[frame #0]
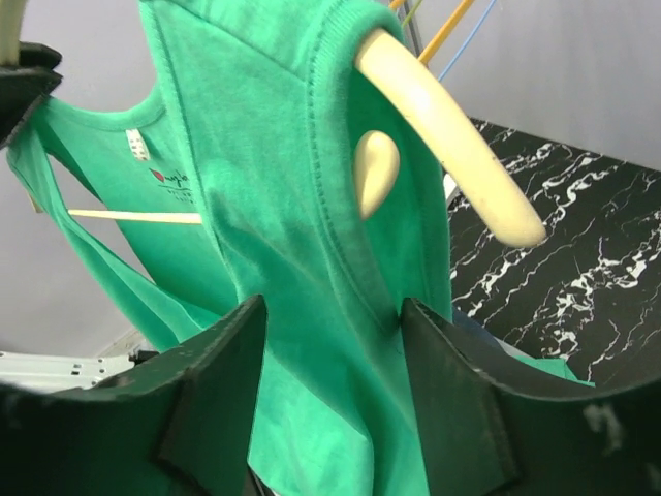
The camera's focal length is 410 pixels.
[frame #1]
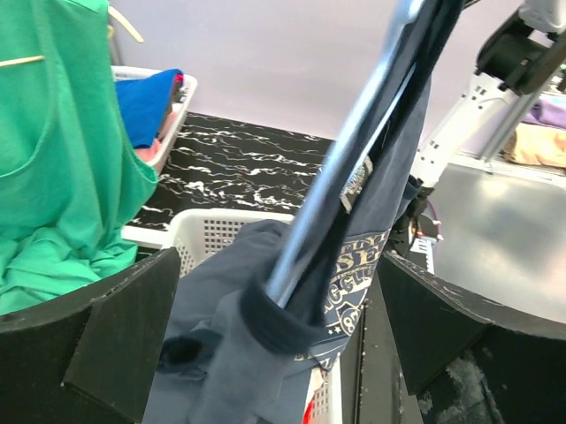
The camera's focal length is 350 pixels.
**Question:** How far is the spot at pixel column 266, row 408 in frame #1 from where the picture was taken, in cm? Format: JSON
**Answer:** {"estimate_cm": 38.9}

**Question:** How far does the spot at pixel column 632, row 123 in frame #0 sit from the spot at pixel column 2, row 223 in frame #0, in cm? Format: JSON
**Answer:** {"estimate_cm": 100.4}

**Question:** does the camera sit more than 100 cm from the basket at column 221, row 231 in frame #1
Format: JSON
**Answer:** {"estimate": false}

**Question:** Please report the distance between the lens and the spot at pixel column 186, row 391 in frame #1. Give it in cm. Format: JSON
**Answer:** {"estimate_cm": 36.2}

